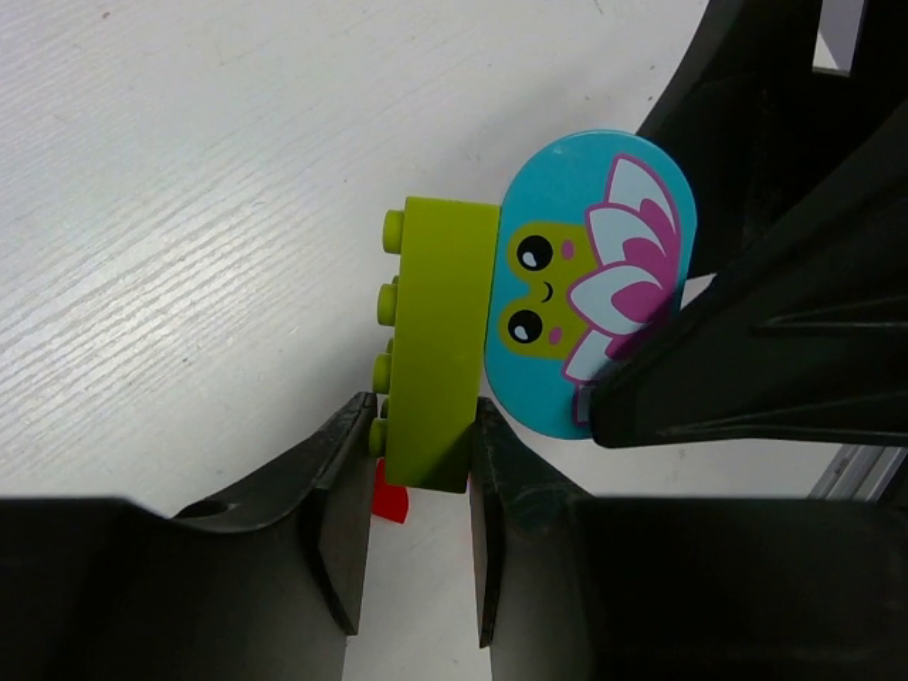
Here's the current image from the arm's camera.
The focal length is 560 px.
Input: Hey, how wide's the lime green brick? No need to be exact.
Output: Roughly 2 centimeters
Input: The lime green brick — how long is it? No need to be exact.
Output: Roughly 6 centimeters
Input: Would you say the lime green brick or the worktop is farther from the camera?
Output: The worktop
